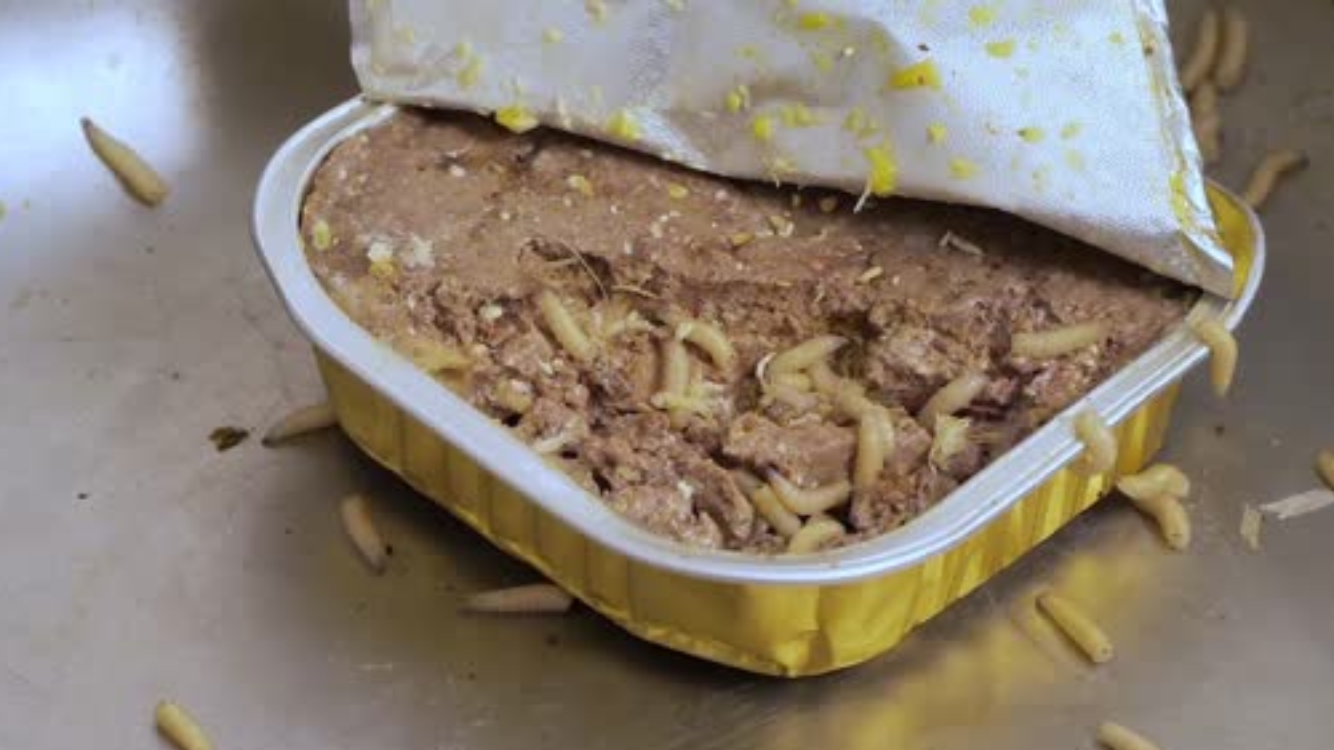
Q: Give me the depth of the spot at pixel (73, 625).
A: approx. 0.474 m
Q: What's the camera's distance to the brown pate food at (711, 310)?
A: approx. 0.468 m
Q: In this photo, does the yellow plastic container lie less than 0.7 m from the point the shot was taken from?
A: yes
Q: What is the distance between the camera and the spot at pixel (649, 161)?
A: approx. 0.480 m
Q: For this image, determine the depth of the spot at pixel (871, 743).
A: approx. 0.463 m
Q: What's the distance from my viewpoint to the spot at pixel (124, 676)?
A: approx. 0.469 m
